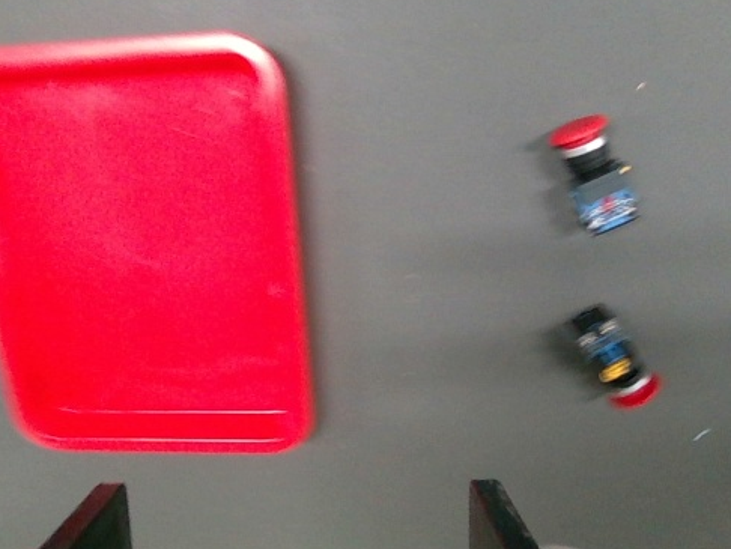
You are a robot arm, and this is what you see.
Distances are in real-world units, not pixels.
The distance separating pixel (x=318, y=363) and pixel (x=489, y=454) is roughly 6.6 inches.
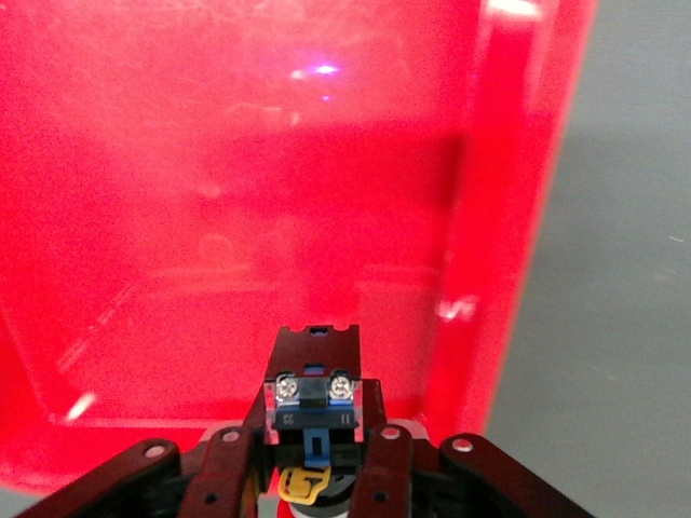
The distance separating pixel (x=395, y=236) and pixel (x=612, y=318) is roughly 4.9 inches.
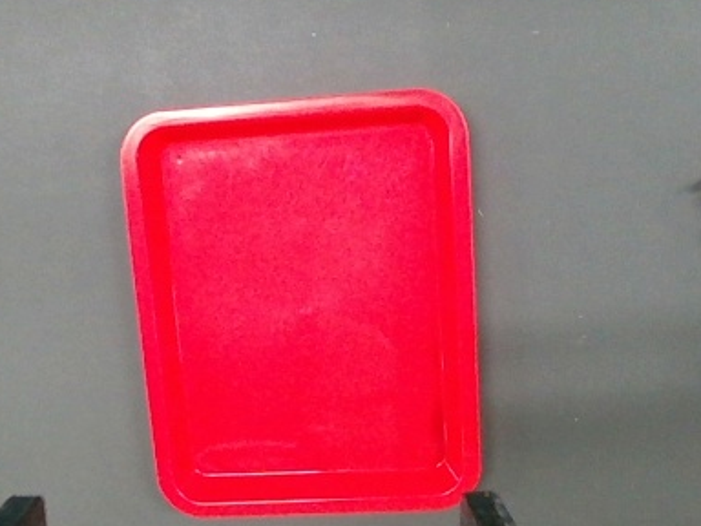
The distance separating pixel (x=659, y=70) and pixel (x=152, y=466) is roughly 20.3 inches.
